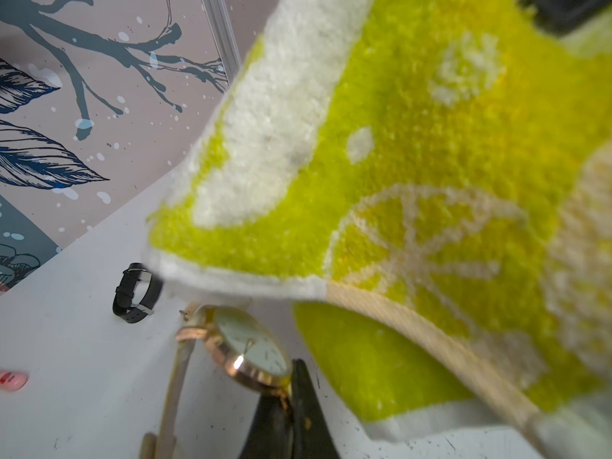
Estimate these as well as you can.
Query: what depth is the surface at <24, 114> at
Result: About 38.3 cm
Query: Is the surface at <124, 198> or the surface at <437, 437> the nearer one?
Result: The surface at <437, 437>
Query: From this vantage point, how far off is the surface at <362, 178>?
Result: About 7.4 cm
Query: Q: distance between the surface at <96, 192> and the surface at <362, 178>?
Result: About 60.7 cm
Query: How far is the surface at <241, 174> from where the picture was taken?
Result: About 6.9 cm
